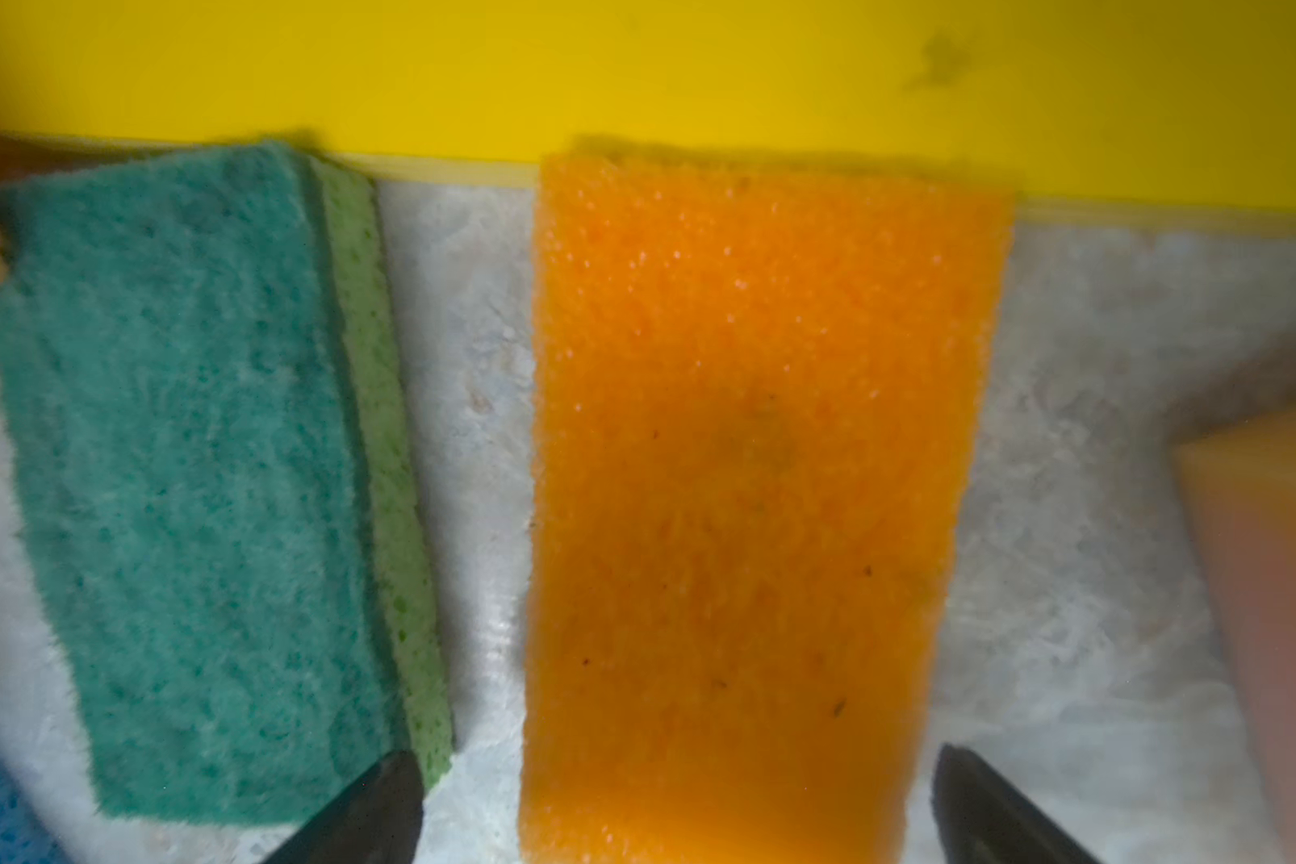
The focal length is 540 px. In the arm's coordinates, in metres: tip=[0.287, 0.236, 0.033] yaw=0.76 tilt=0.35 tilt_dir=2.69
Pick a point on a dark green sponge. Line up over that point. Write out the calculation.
Dark green sponge: pixel (188, 335)
Where the gripper would land: (671, 779)
Error right in the picture ≈ -0.082 m
Error up in the picture ≈ 0.072 m
Picture right, in the arm's axes = (cos(yaw), sin(yaw)) = (cos(0.76), sin(0.76)) = (0.725, 0.689)
Picture up, in the arm's axes = (-sin(yaw), cos(yaw)) = (-0.689, 0.725)
Move = error right × picture right + error up × picture up = -0.082 × (0.725, 0.689) + 0.072 × (-0.689, 0.725) = (-0.109, -0.004) m
Target = tip + move = (0.287, 0.236) + (-0.109, -0.004) = (0.178, 0.232) m
Length of the move = √((-0.109)² + (-0.004)²) = 0.109 m
Lined up before moving (within 0.02 m)? 0.109 ≥ 0.02, so no
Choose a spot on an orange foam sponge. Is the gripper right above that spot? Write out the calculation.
Orange foam sponge: pixel (769, 311)
Where the gripper would land: (671, 779)
Error right in the picture ≈ 0.015 m
Error up in the picture ≈ 0.074 m
Picture right, in the arm's axes = (cos(yaw), sin(yaw)) = (cos(0.76), sin(0.76)) = (0.725, 0.689)
Picture up, in the arm's axes = (-sin(yaw), cos(yaw)) = (-0.689, 0.725)
Move = error right × picture right + error up × picture up = 0.015 × (0.725, 0.689) + 0.074 × (-0.689, 0.725) = (-0.040, 0.064) m
Target = tip + move = (0.287, 0.236) + (-0.040, 0.064) = (0.247, 0.300) m
Length of the move = √((-0.040)² + 0.064²) = 0.075 m
Lined up (within 0.02 m)? 0.075 ≥ 0.02, so no
